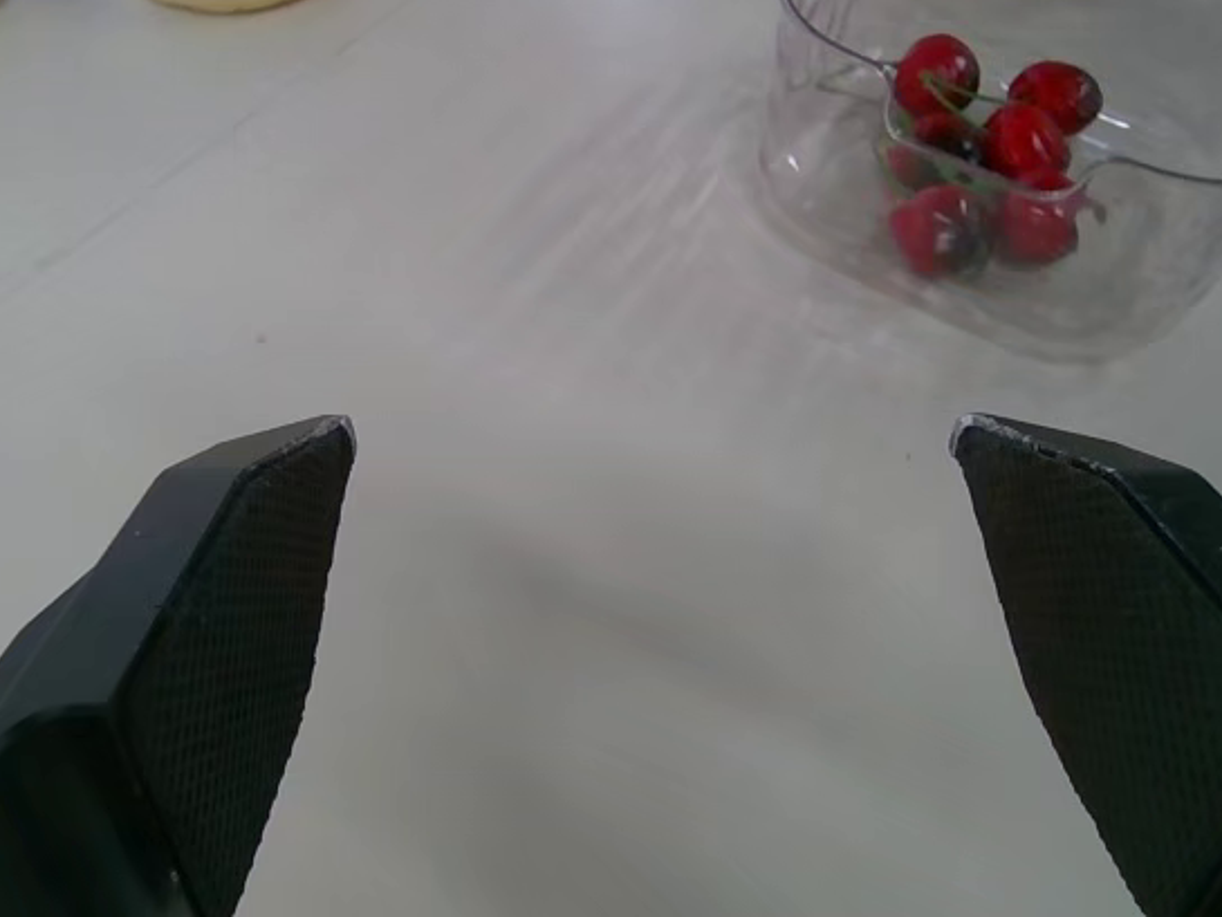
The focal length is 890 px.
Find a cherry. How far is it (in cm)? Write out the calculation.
Pixel: (940, 63)
Endpoints: (896, 83), (977, 63)
Apparent size = sqrt((977 - 896)**2 + (83 - 63)**2) = 83 px
Physical size ~ 2.9 cm
Depth = focal length * physical size / apparent size = 890 * 2.9 / 83 = 31.1 cm
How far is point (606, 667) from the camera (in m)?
0.189
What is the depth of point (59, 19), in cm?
37.0
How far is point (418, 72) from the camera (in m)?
0.350
